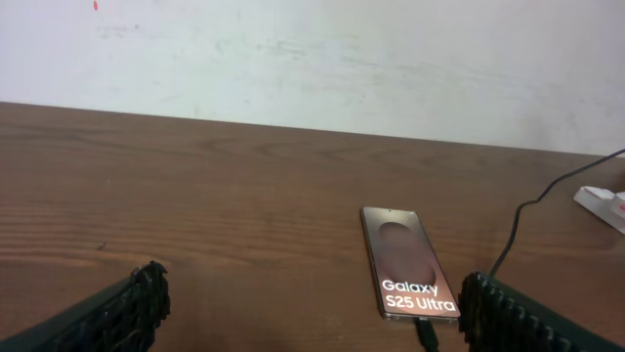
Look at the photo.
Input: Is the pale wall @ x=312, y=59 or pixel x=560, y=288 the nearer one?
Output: pixel x=560, y=288
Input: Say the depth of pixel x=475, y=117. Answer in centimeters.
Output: 68 cm
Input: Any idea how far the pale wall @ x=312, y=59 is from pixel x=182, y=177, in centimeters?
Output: 30 cm
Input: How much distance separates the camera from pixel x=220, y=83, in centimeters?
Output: 55 cm
